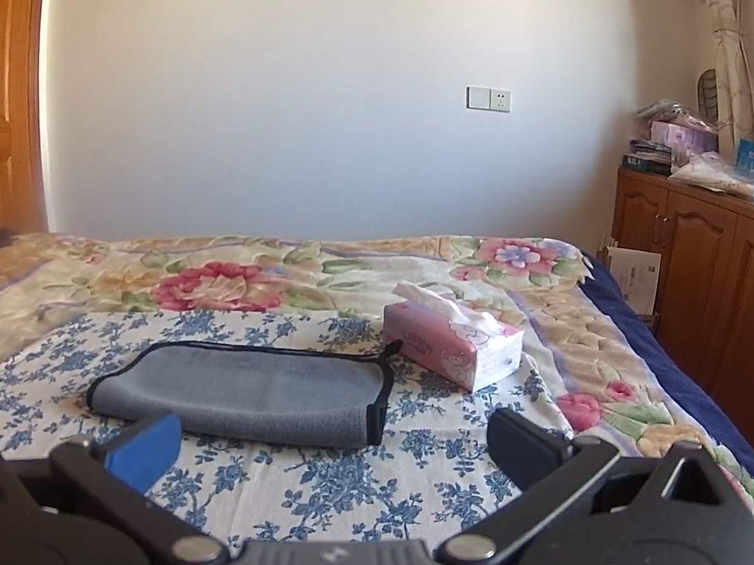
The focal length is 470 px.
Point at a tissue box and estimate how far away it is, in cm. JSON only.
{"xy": [471, 357], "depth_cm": 47.9}
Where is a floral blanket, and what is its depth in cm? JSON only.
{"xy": [583, 380], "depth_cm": 54.6}
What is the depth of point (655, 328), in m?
1.354
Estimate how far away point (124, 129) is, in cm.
175.0
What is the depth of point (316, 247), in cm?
103.8
